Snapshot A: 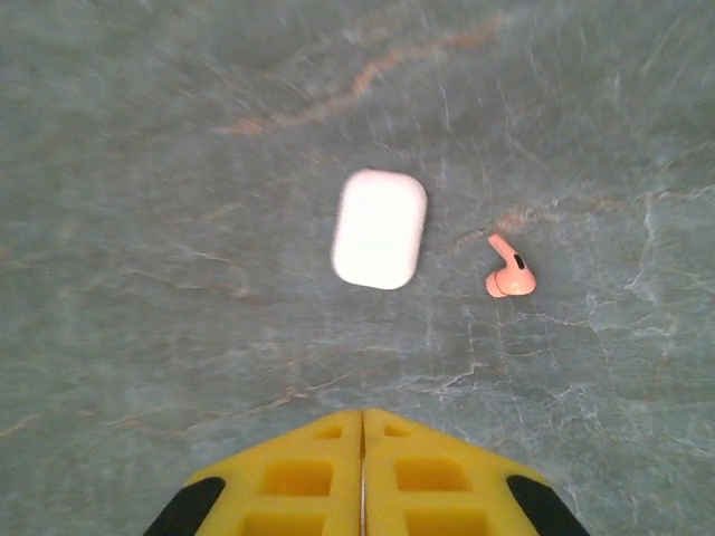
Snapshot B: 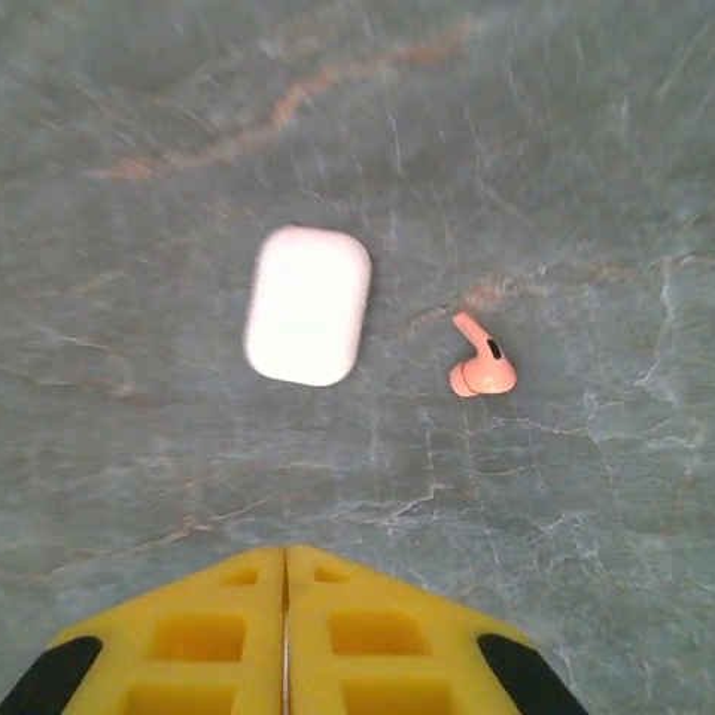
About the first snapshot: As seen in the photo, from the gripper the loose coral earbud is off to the right.
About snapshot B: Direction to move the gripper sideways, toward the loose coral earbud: right.
